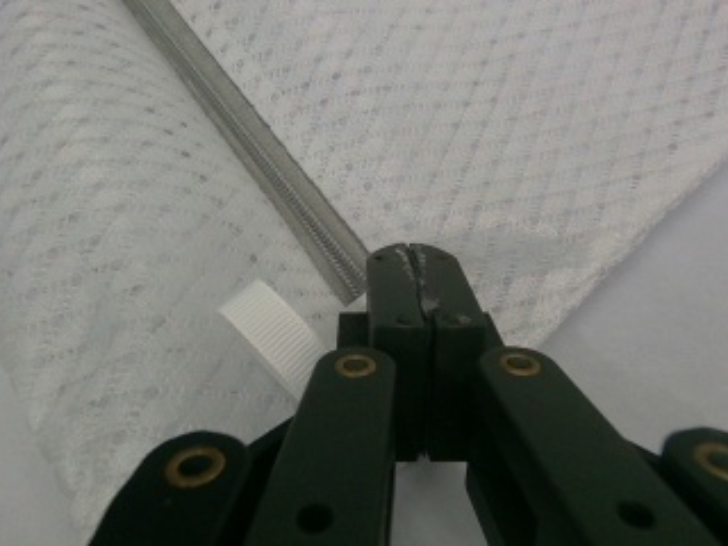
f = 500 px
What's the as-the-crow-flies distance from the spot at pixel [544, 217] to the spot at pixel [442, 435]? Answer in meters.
Approximately 0.064 meters.
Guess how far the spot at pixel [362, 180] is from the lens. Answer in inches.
The spot at pixel [362, 180] sits about 5.1 inches away.
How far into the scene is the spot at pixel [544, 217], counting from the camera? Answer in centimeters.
It's 11.8 centimeters away.
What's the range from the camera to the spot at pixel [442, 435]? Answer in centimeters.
7.7 centimeters from the camera.
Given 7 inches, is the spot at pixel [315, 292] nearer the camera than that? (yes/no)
Yes
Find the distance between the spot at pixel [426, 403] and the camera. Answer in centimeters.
Its depth is about 7.7 centimeters.
